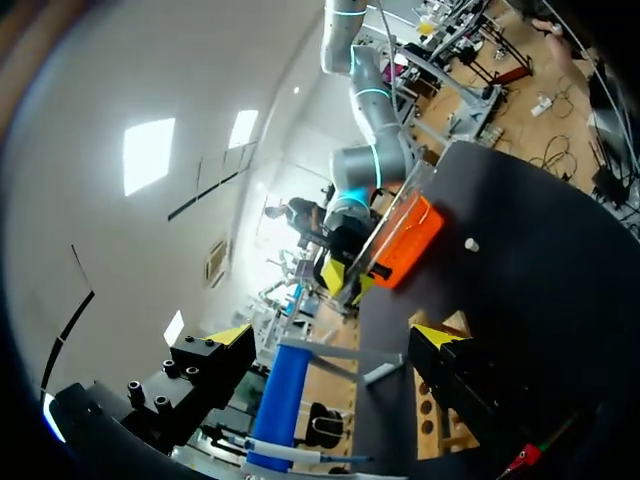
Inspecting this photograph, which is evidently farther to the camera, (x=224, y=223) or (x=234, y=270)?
(x=234, y=270)

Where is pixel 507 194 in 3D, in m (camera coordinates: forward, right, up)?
(0.300, 0.348, 0.111)

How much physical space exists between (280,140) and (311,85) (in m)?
1.613

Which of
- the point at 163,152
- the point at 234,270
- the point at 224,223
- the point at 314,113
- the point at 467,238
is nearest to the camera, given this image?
the point at 467,238

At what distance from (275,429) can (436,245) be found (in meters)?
0.541

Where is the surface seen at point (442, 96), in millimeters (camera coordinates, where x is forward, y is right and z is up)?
(2607, 1959, 2707)

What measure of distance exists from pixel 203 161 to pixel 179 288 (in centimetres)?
203.1

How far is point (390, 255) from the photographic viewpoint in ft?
1.787

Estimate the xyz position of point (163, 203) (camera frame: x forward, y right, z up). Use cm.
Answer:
(174.2, -182.0, 51.3)

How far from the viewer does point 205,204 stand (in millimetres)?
2731

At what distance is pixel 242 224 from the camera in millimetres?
4632

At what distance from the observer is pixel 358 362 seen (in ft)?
1.965

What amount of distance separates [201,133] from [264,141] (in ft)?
6.180

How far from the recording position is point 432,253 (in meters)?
0.503

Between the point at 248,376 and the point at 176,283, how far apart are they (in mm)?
3707

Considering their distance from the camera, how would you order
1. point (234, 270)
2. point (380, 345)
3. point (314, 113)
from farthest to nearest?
point (234, 270)
point (314, 113)
point (380, 345)

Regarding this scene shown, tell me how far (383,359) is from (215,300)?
5.271m

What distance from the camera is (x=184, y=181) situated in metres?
1.972

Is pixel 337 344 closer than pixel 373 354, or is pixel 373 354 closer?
pixel 373 354

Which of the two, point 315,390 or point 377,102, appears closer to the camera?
point 377,102

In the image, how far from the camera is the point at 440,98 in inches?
105.95

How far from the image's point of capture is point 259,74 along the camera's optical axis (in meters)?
2.099

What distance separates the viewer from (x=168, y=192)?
1.760 metres
